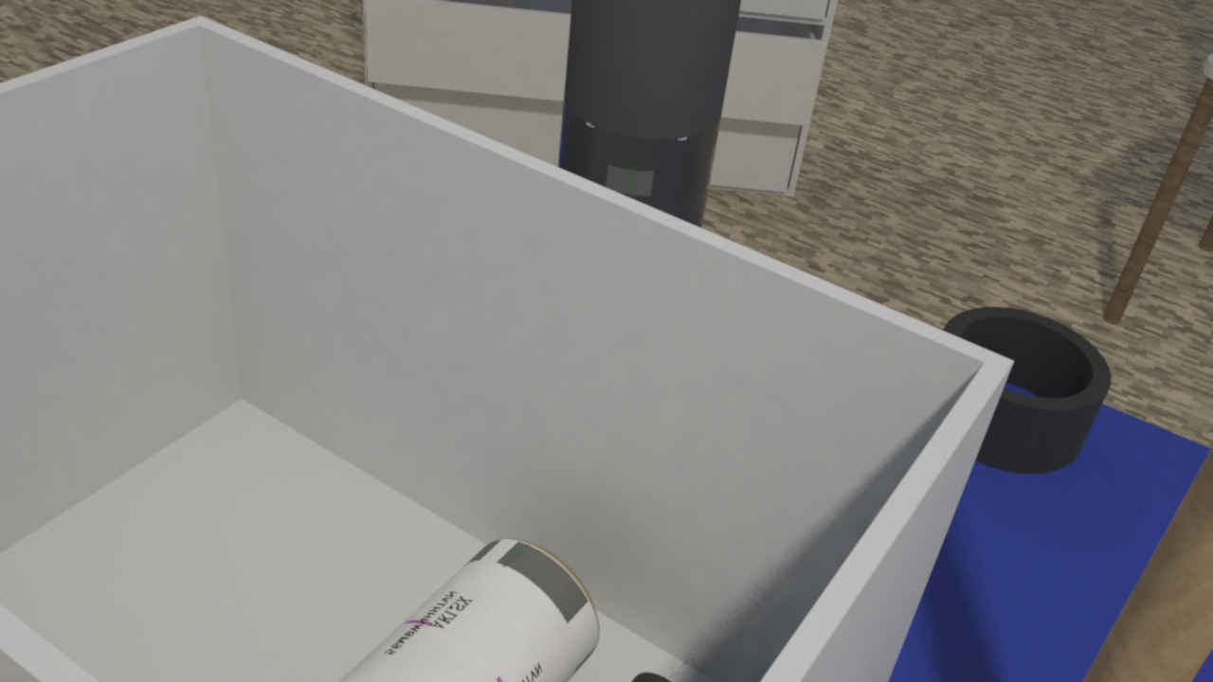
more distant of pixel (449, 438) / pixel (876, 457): pixel (449, 438)
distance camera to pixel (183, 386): 0.610 m
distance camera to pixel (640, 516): 0.510 m
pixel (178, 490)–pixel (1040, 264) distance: 1.794 m
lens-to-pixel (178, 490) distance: 0.594 m
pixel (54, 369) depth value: 0.534 m
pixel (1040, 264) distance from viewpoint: 2.083 m
